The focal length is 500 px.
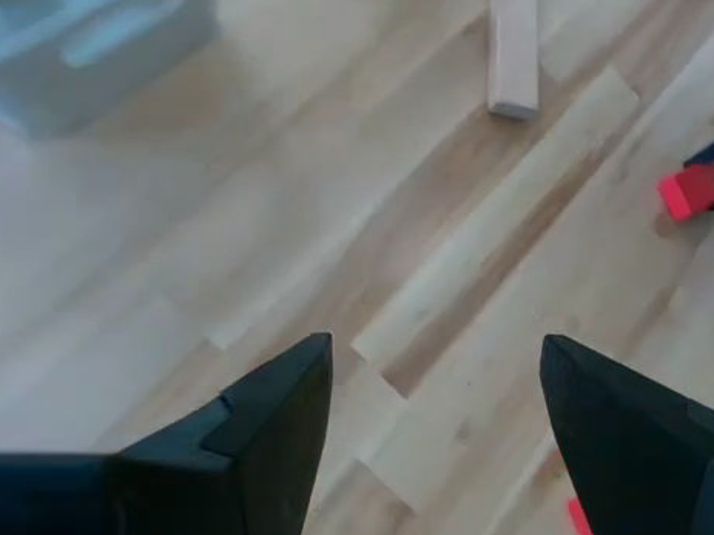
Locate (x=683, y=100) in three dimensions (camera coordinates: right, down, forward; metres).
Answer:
(0.250, -0.127, 0.360)

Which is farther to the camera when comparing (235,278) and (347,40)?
(347,40)

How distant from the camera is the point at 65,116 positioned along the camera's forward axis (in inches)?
9.69

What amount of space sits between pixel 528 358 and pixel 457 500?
3.63 inches

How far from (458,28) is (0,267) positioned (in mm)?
293

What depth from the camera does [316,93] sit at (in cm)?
29.6

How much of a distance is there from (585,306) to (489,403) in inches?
3.61

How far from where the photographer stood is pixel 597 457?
8.0 cm

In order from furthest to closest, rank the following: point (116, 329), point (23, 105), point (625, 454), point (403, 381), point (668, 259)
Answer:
point (668, 259) > point (403, 381) > point (116, 329) > point (23, 105) > point (625, 454)

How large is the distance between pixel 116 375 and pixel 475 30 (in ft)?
0.98

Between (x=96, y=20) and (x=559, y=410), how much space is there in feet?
0.70

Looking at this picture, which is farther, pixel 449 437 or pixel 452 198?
pixel 452 198

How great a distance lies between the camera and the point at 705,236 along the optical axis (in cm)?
34.2

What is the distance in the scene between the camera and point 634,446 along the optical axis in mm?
70

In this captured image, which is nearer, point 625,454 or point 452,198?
point 625,454

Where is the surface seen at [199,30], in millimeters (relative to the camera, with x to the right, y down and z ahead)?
(-82, -124, 269)

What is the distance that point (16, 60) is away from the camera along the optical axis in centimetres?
19.3

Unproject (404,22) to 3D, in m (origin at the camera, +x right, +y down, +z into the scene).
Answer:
(0.031, -0.156, 0.317)

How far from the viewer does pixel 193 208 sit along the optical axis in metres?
0.27

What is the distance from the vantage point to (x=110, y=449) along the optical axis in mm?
244

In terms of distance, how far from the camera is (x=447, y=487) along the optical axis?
274 mm

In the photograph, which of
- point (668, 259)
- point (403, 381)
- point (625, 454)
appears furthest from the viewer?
point (668, 259)

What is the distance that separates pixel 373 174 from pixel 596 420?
231 millimetres
